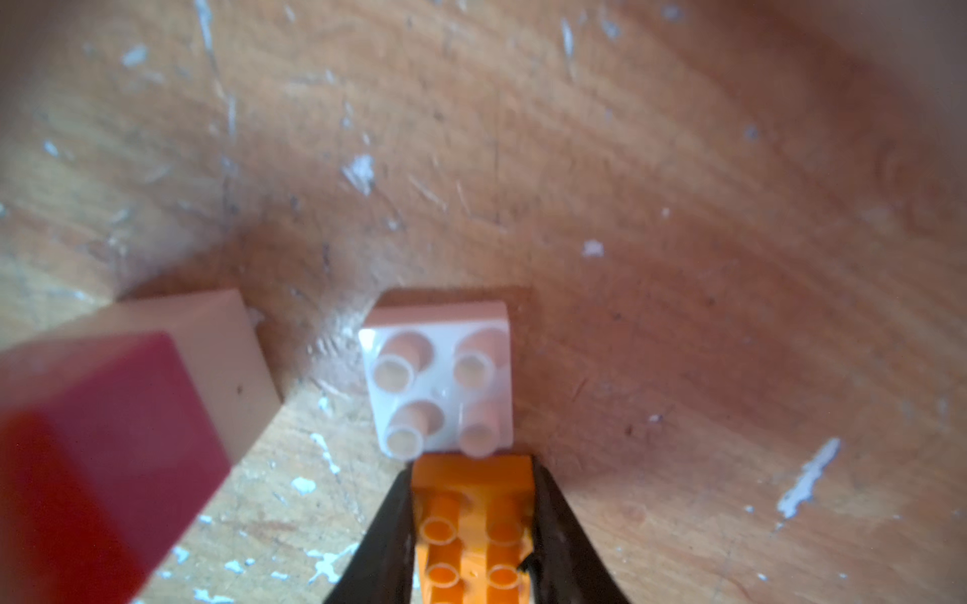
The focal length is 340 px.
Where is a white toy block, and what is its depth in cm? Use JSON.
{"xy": [434, 351], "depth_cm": 7.5}
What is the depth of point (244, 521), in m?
0.105
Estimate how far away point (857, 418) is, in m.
0.086
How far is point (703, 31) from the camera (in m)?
0.059
